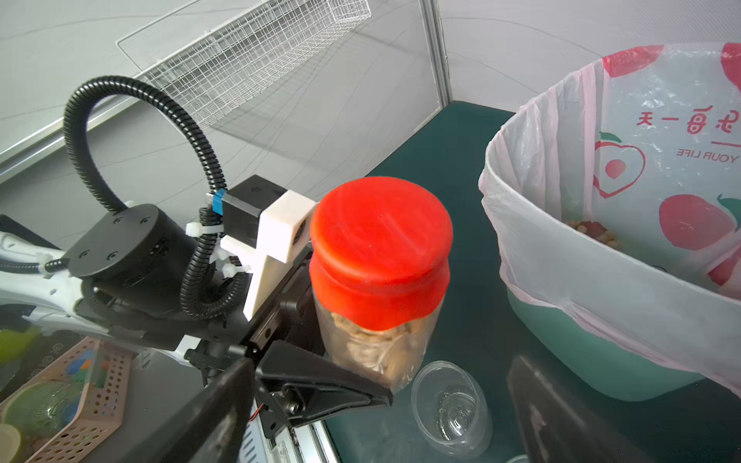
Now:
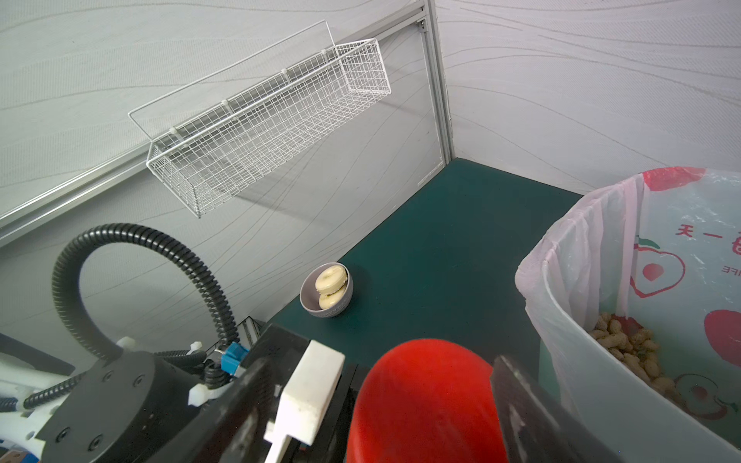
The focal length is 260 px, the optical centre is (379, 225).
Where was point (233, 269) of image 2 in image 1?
hidden
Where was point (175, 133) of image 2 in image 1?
[163, 65]
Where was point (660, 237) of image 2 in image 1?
[621, 129]
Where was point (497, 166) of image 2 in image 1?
[494, 106]
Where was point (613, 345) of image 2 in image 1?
hidden
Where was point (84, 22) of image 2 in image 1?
out of view
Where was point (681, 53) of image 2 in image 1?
out of view
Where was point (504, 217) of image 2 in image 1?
hidden
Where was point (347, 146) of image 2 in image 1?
[338, 86]
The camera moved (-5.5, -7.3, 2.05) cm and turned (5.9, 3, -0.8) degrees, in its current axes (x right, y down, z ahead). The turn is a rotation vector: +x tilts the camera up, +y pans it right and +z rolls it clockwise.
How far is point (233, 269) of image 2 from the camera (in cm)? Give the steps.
Match in image 1: hidden, so can't triangulate
Estimated depth ≈ 58.9 cm
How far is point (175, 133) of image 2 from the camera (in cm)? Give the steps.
Match in image 1: (163, 65)
Lens distortion: small, but non-square pixels can throw off triangulation
Estimated depth ≈ 43.0 cm
